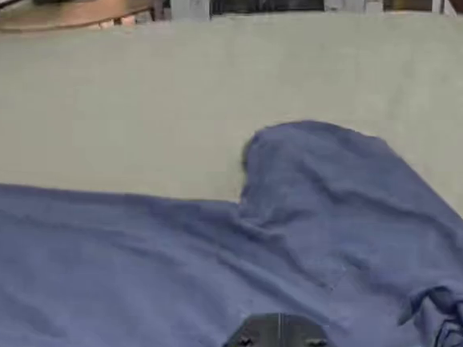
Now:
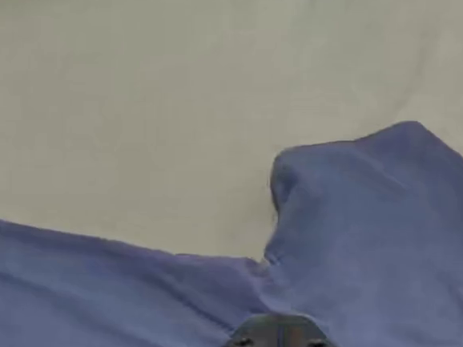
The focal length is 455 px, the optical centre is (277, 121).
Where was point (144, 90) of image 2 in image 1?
[128, 152]
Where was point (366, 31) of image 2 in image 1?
[342, 86]
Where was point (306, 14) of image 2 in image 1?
[284, 71]
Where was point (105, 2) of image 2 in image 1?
[93, 62]
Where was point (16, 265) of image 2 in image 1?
[10, 319]
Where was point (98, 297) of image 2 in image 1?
out of view
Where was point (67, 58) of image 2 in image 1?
[56, 119]
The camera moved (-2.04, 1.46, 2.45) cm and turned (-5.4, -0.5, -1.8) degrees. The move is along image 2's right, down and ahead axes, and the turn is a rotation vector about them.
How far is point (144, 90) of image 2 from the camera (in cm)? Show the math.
In image 1: (128, 152)
Lens distortion: too large to triangulate
Estimated depth ≈ 44.0 cm
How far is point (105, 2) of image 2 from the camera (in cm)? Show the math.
In image 1: (93, 62)
Lens distortion: too large to triangulate
Estimated depth ≈ 67.2 cm
